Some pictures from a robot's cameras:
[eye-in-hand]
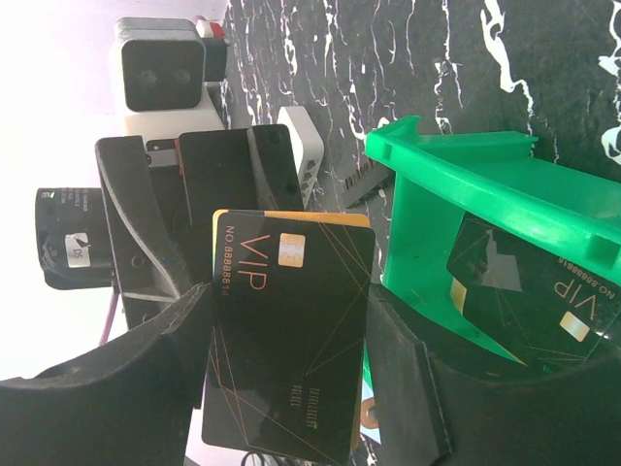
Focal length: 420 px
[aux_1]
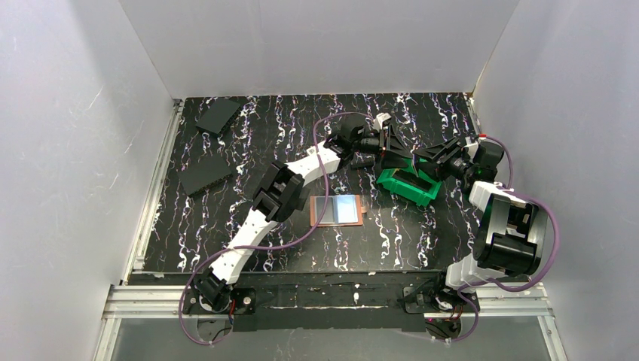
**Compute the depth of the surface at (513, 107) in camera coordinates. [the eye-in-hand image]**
The depth is 0.204 m.

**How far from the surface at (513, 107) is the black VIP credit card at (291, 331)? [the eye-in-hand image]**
That's roughly 0.152 m.

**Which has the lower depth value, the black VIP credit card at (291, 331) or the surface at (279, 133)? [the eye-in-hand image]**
The black VIP credit card at (291, 331) sits closer.

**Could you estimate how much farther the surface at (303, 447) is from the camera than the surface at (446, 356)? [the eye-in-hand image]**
It's 0.071 m deeper.

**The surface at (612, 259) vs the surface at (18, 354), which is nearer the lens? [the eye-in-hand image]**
That's the surface at (612, 259).

